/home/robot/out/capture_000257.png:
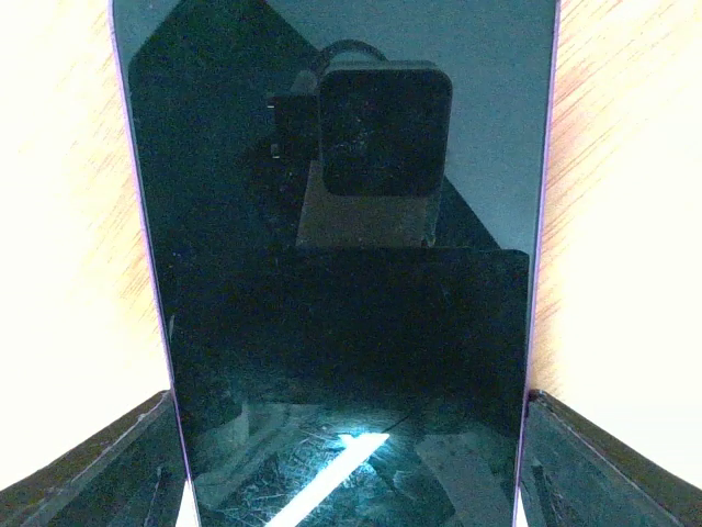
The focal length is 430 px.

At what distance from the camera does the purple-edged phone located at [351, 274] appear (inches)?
Approximately 3.1 inches
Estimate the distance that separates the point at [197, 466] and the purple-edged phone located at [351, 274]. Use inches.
Approximately 2.0 inches
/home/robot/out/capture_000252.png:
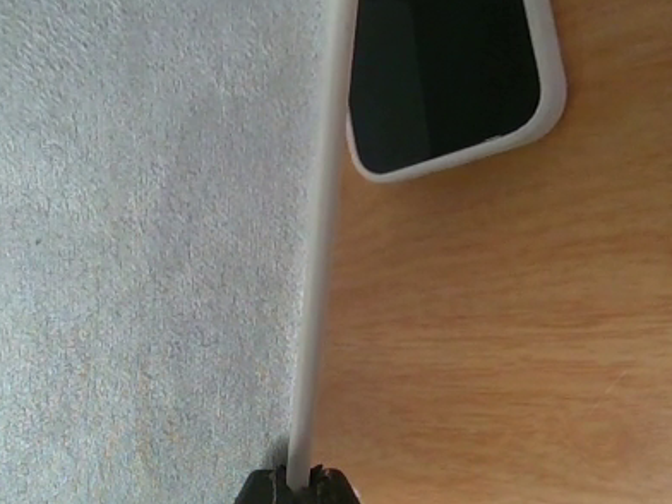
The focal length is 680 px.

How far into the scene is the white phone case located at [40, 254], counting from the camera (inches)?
Approximately 3.6 inches
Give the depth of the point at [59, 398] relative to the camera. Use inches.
Approximately 3.6 inches
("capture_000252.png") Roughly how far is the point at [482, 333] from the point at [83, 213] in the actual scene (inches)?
Approximately 6.2 inches
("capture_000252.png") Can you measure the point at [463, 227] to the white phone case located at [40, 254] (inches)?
Approximately 6.1 inches
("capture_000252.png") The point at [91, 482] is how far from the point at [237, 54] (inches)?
Approximately 2.4 inches
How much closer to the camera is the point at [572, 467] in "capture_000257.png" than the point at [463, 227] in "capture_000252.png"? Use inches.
6.4 inches
